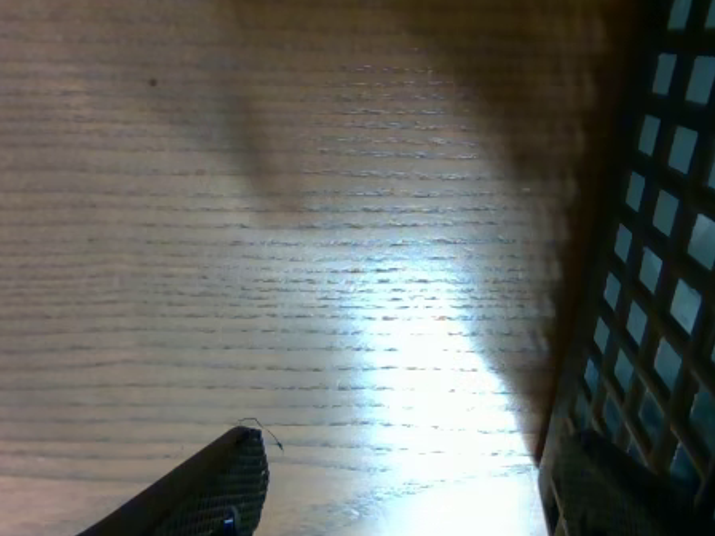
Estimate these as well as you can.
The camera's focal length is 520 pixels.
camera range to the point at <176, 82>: 129mm
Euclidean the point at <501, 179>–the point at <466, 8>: 42mm
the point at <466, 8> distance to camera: 119mm
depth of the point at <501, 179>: 135mm
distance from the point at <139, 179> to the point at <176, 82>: 27mm
